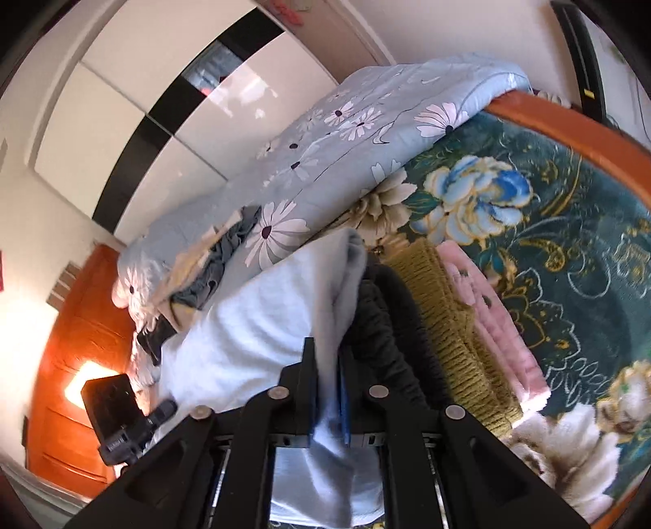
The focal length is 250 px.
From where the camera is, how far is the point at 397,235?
0.390m

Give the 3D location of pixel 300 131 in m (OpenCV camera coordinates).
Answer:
(-0.110, -0.676, 0.985)

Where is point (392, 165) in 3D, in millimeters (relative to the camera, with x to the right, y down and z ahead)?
(134, -228, 446)

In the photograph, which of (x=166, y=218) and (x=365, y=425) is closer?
(x=365, y=425)

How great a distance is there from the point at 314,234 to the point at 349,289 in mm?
416

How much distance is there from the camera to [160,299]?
0.704m

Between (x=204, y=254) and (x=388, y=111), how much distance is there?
2.066ft

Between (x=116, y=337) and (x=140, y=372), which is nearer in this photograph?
(x=140, y=372)

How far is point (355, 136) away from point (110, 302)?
1.728 m

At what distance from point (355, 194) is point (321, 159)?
185mm

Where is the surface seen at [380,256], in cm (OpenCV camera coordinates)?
(9.0, -3.9, 39.6)

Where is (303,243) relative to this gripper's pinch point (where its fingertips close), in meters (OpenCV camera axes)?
(-0.048, -0.118, 0.407)

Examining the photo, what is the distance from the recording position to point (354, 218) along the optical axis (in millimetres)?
484

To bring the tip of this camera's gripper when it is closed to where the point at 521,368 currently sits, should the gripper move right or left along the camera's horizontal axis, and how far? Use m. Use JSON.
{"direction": "right", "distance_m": 0.174}

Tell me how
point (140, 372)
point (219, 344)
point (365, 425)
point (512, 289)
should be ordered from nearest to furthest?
1. point (365, 425)
2. point (219, 344)
3. point (512, 289)
4. point (140, 372)

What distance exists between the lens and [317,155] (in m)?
0.623

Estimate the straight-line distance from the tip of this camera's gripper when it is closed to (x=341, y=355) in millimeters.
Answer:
26

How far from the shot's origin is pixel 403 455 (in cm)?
5.1

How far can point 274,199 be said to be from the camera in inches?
25.62

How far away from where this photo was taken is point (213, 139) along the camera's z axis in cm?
139.2

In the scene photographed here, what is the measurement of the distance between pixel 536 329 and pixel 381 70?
3.835 ft

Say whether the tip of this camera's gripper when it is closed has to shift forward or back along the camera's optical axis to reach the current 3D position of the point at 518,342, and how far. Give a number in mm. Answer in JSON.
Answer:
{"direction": "forward", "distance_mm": 47}

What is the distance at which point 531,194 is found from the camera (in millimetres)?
251

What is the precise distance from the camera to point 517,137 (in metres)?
0.303

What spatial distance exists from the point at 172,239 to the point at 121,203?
96.0 centimetres

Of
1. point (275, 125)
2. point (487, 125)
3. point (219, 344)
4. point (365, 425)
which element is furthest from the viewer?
point (275, 125)

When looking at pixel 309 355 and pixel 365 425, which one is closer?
pixel 365 425
